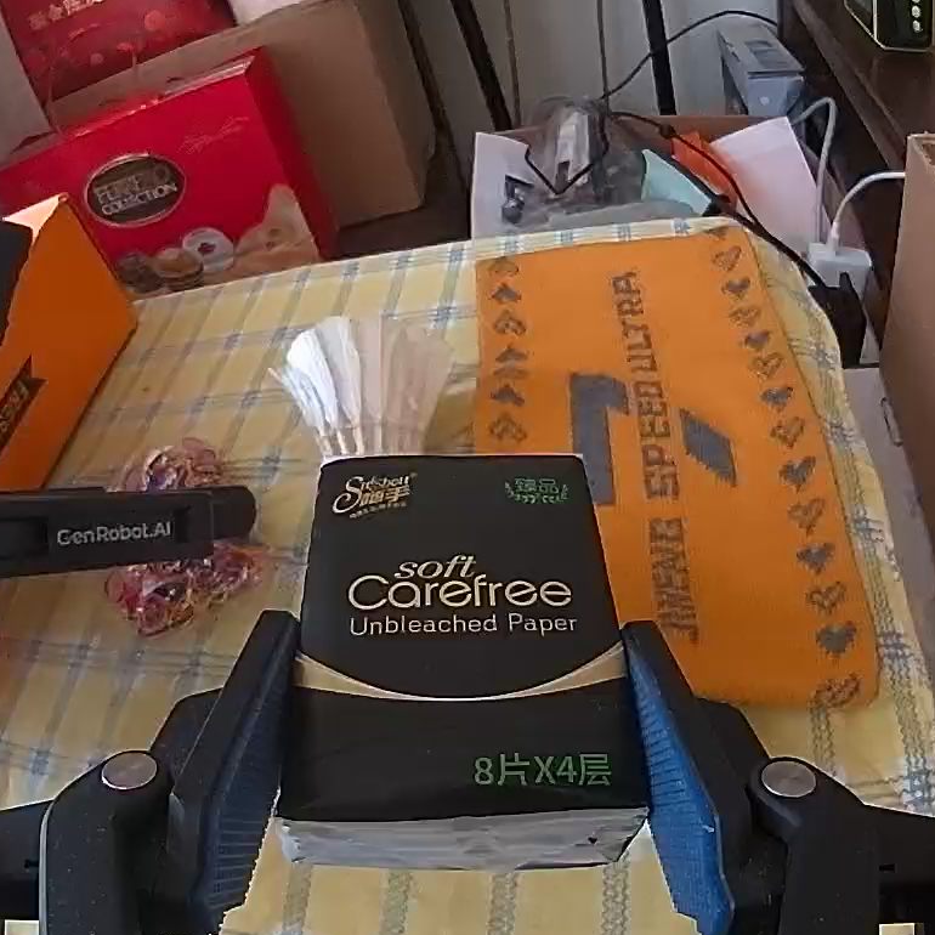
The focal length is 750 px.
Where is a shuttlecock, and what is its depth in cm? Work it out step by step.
Position in the image: (364, 383)
Edge pixels: (284, 388), (442, 388)
Span in the image = 442 − 284 = 158 px
Real span ≈ 5.8 cm
Distance = focal length × real span / span in the image = 750 × 5.8 / 158 = 27.5 cm
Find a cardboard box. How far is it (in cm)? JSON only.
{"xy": [344, 60], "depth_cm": 68.2}
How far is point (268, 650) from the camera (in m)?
0.102
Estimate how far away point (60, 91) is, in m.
0.672
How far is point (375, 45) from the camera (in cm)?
69.0
